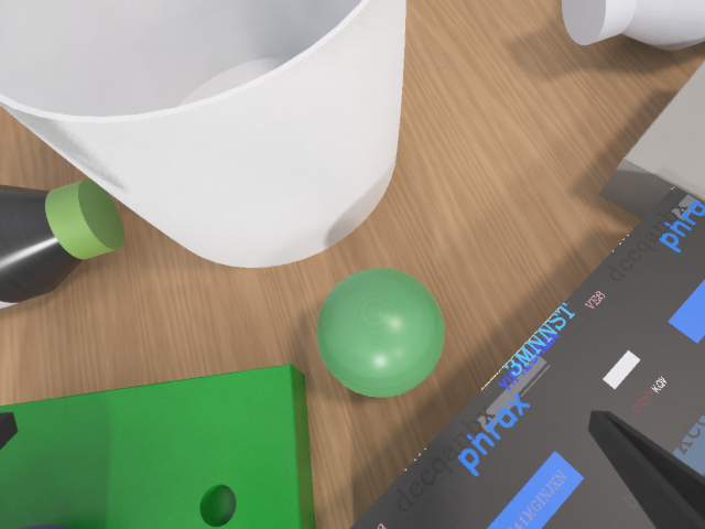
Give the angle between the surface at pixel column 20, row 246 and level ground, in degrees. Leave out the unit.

51

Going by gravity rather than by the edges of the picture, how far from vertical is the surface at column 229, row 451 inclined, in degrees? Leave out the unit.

90

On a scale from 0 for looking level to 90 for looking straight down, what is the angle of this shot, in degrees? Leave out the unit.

65

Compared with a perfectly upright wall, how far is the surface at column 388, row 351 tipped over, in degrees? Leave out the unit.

55

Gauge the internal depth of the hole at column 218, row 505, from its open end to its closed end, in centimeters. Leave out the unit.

1

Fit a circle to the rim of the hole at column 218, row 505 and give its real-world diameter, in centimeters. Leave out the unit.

1

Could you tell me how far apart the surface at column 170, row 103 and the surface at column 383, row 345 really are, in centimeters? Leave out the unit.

17

